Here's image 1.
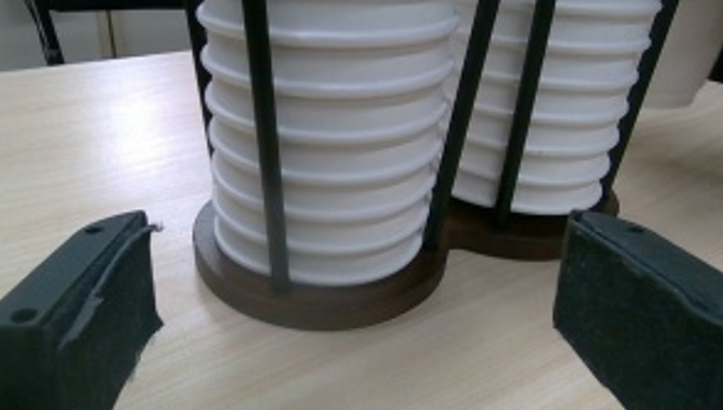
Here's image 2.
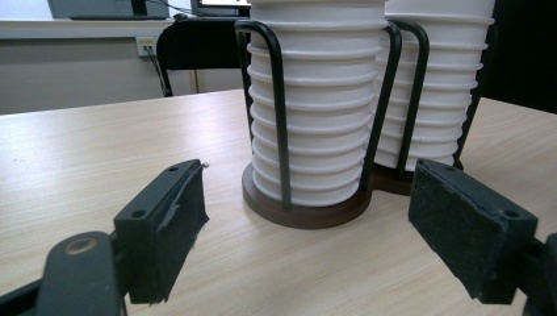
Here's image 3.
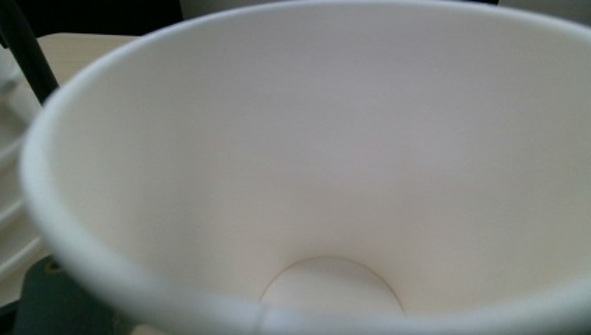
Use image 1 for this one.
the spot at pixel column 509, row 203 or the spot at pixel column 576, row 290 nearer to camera the spot at pixel column 576, row 290
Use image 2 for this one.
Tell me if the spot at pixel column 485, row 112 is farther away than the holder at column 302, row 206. yep
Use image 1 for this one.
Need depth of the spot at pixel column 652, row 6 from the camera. approximately 213 millimeters
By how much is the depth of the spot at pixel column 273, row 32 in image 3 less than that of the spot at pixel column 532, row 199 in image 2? 151 millimeters
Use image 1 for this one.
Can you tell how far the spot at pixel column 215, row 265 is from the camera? approximately 199 millimeters
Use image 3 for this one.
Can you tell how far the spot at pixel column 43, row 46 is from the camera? approximately 450 millimeters
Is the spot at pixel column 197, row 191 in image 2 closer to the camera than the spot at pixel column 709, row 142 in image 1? yep
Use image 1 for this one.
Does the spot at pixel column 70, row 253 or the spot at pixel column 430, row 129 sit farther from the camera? the spot at pixel column 430, row 129
